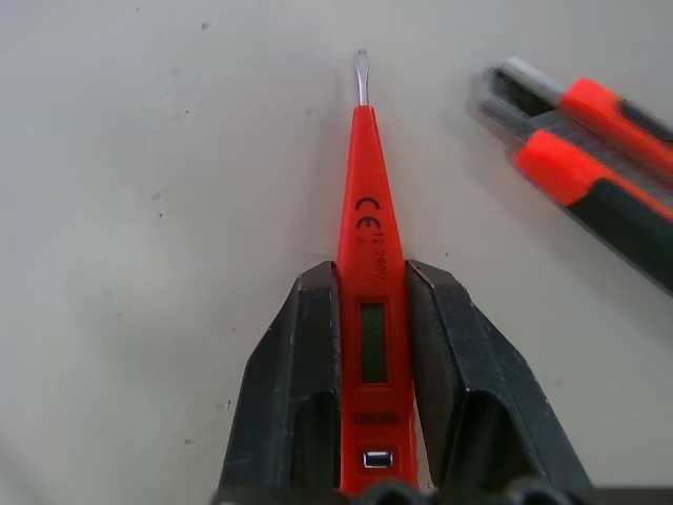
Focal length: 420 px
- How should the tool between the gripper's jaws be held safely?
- Hold it by its plastic body and keep the bare metal tip pointed away from people.
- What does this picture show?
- A black gripper has a slim red voltage tester with a metal tip between its jaws, above a pale, speckled surface with blurry red-orange and black tools off to the right.
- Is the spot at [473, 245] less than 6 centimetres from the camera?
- Nope
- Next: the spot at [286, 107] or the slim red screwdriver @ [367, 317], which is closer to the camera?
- The slim red screwdriver @ [367, 317]
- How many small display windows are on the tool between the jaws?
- Just one.
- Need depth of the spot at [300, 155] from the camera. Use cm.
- 11 centimetres
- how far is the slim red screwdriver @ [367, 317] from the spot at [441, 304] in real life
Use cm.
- 2 centimetres
